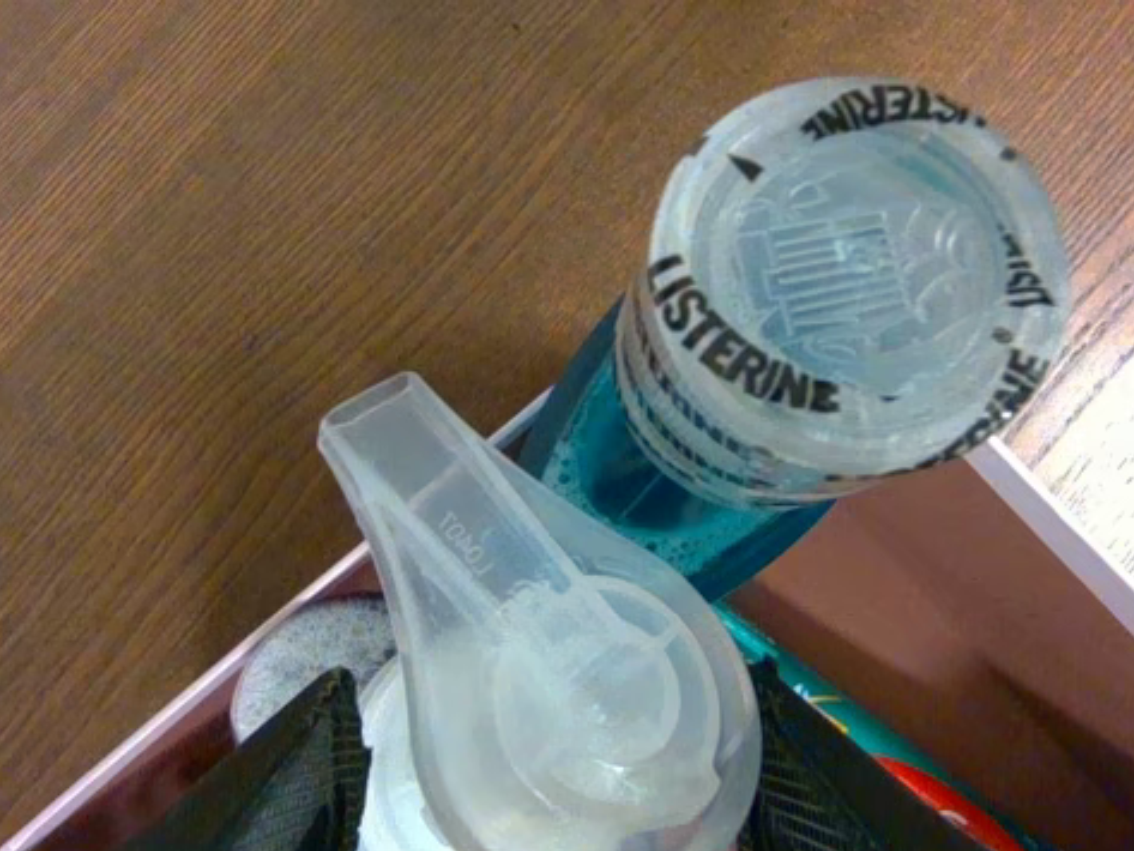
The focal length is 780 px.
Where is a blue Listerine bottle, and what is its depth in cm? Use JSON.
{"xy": [849, 269], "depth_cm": 5.6}
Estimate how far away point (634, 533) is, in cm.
9.3
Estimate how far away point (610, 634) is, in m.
0.080
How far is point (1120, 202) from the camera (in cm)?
23.5
